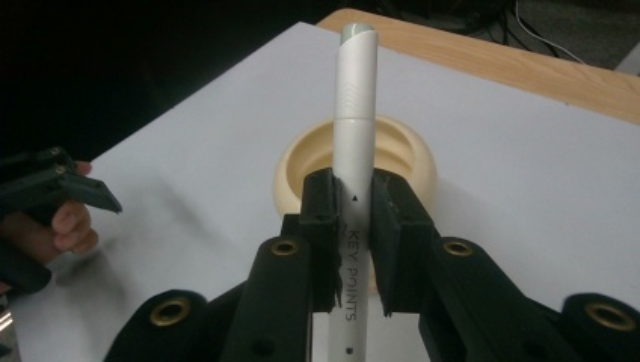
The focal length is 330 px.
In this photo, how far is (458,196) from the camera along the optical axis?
28.2 cm

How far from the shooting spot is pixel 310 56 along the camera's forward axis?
0.468 m

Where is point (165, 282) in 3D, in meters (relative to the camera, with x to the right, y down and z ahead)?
(-0.136, 0.090, 0.289)

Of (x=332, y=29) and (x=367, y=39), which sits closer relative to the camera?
(x=367, y=39)

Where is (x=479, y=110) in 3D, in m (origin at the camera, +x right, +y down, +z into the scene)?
(0.165, -0.072, 0.338)

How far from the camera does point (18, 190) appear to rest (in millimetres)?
213

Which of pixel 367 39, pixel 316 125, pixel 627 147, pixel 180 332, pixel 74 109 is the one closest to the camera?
pixel 180 332

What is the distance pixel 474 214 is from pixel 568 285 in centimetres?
7.7

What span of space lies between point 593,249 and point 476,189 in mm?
89

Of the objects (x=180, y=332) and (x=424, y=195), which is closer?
(x=180, y=332)

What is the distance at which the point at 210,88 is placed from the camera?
47.1 cm

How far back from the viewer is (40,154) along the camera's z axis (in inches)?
9.39

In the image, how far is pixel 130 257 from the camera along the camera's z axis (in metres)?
0.314

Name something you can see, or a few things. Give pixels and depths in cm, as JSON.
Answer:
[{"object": "white pen", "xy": [353, 136], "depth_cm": 8.3}]

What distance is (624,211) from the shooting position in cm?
24.5

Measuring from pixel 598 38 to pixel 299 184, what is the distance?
1.643 meters

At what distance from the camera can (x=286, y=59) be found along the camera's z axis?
1.562ft

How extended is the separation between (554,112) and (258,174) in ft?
0.985
